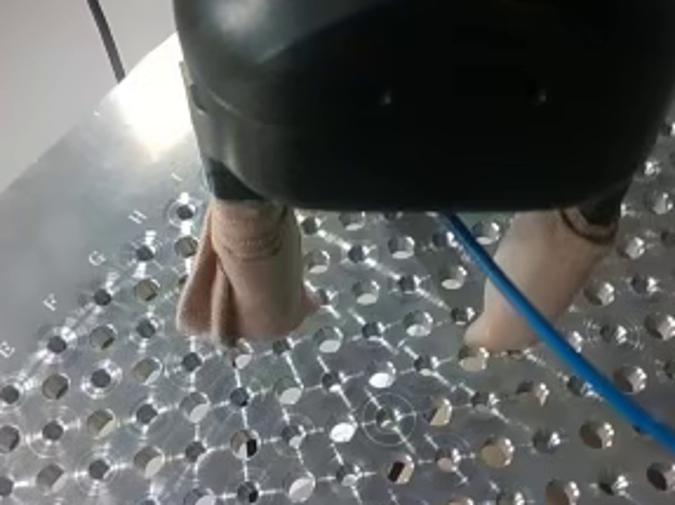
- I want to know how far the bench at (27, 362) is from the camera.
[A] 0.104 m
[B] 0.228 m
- B
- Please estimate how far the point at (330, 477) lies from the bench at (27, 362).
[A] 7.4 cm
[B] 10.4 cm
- B
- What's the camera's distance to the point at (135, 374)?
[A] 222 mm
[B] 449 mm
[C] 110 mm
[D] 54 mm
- A
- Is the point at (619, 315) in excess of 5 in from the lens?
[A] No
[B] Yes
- B
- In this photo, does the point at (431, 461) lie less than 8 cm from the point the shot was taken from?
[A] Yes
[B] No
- B
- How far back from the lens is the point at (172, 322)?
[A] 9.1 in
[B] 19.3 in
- A
